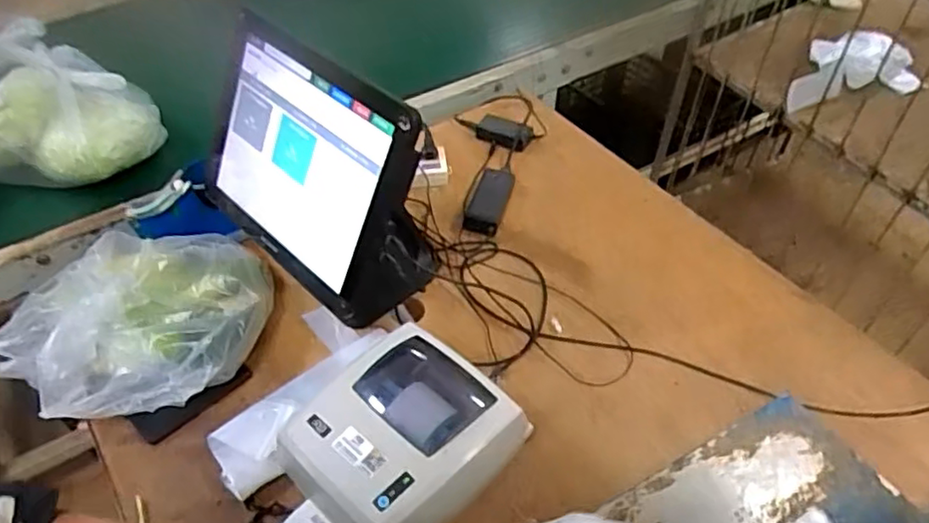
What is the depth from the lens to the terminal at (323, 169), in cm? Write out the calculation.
Edge pixels: (217, 133), (438, 265)
Actual size across the line of sight ≈ 35.3 cm
Size in the image = sqrt((438 - 217)^2 + (265 - 133)^2) = 257 px
Focal length ≈ 660 px
Distance = focal length * actual size / size in the image = 660 * 35.3 / 257 = 90.7 cm
